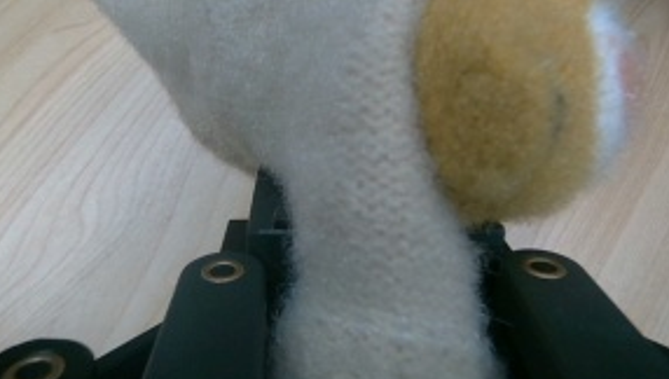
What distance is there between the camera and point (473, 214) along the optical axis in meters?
0.074

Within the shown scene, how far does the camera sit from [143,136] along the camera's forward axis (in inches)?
9.01

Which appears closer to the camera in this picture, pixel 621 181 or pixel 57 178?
pixel 57 178

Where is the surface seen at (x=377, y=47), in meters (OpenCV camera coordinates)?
(0.006, -0.019, 0.069)

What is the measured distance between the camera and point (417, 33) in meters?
0.070

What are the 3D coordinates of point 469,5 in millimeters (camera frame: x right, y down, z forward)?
(18, -25, 71)

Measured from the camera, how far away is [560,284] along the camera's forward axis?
76 mm

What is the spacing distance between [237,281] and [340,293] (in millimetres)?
16

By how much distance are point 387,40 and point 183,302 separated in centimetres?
4.6

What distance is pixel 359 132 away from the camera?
0.070m

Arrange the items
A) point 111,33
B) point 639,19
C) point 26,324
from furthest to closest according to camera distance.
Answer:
point 639,19 → point 111,33 → point 26,324

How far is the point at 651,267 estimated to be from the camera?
237 mm

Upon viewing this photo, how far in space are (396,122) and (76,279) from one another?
0.184 m

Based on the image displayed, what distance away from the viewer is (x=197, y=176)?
0.741 feet

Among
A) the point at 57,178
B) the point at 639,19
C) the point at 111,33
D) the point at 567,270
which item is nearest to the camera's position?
the point at 567,270

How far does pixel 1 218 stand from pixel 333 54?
0.655 ft

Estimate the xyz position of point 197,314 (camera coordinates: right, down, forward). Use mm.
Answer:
(-19, 17, 68)

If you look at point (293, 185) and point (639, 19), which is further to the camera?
point (639, 19)

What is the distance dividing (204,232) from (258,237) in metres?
0.137

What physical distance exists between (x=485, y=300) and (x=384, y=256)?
2.1 cm

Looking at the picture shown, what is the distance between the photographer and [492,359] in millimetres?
71

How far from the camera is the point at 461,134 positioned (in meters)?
0.069
